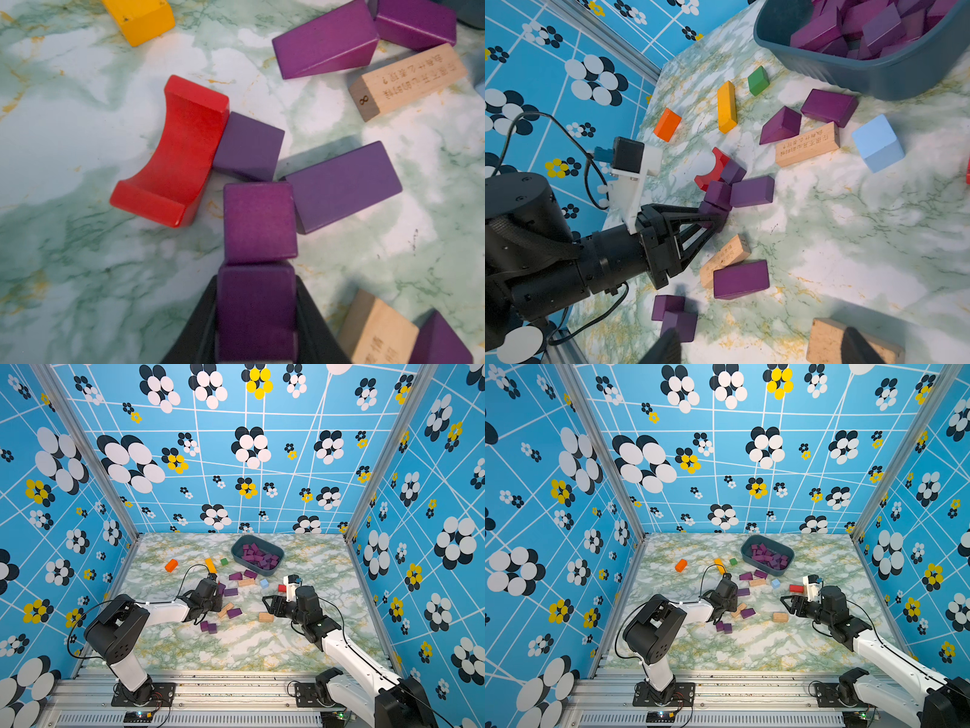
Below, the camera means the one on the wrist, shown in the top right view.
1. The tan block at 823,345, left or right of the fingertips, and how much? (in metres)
My estimate is 0.049 m to the right.
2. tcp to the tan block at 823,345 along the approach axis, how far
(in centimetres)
Estimated 5.5 cm.
